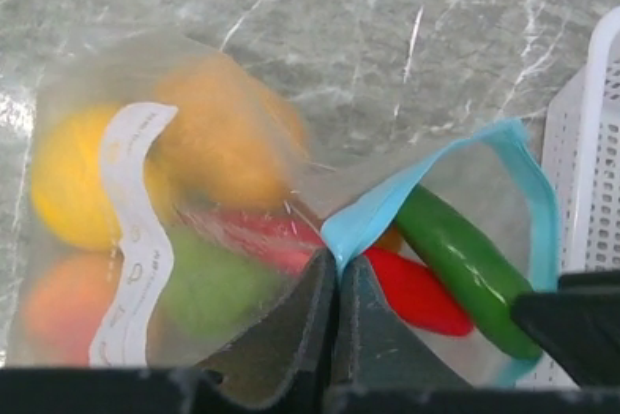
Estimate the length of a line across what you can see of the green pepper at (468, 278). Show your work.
Real size ≈ 2.9 cm
Opposite edges: (451, 293), (499, 253)
Size in the image = √((499 - 451)² + (293 - 253)²) = 62 px
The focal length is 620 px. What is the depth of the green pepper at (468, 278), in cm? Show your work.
Distance from the camera = focal length · real size / size in the image = 620 · 2.9 / 62 = 29.0 cm
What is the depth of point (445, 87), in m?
0.456
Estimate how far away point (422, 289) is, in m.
0.285
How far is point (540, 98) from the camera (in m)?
0.482
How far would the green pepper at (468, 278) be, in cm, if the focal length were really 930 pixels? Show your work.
Distance from the camera = focal length · real size / size in the image = 930 · 2.9 / 62 = 43.5 cm
